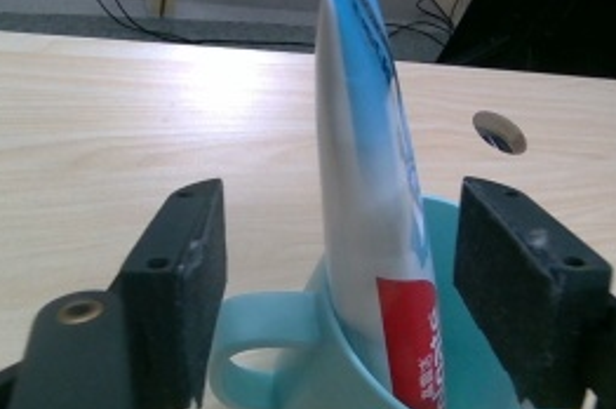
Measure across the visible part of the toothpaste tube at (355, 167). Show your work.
Physical size ≈ 2.2 cm
Edges: (320, 172), (413, 161)
Size in pixels = √((413 - 320)² + (172 - 161)²) = 94 px
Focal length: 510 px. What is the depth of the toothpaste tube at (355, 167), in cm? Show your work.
Distance from the camera = focal length × physical size / size in pixels = 510 × 2.2 / 94 = 11.9 cm
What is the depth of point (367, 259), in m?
0.124
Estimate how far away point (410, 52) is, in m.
1.862
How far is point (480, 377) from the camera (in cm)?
19.4
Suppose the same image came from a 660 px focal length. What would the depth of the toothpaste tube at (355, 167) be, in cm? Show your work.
Distance from the camera = focal length × physical size / size in pixels = 660 × 2.2 / 94 = 15.4 cm
